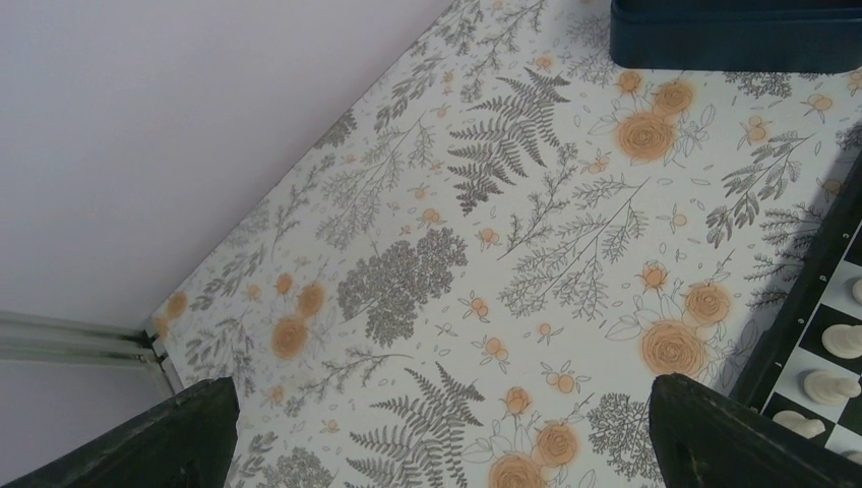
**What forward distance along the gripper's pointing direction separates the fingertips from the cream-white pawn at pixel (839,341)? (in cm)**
14.2

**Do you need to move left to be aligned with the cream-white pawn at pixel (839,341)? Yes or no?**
no

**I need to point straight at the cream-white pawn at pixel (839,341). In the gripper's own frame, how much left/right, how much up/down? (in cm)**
right by 23.8, down by 9.1

